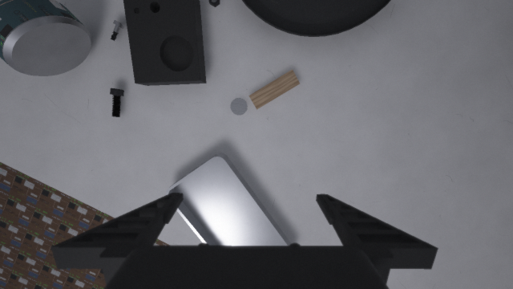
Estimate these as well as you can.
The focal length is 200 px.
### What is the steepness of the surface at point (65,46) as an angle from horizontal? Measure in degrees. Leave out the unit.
90

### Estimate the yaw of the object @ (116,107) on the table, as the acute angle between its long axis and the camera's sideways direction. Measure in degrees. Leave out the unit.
80

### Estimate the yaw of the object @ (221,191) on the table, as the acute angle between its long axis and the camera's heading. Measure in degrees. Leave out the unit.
39

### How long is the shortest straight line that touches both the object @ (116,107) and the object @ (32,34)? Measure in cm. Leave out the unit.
5.0

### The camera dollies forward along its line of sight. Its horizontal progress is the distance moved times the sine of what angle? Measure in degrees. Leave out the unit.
11

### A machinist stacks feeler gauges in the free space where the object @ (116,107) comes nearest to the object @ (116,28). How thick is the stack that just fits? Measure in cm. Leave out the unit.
6.0

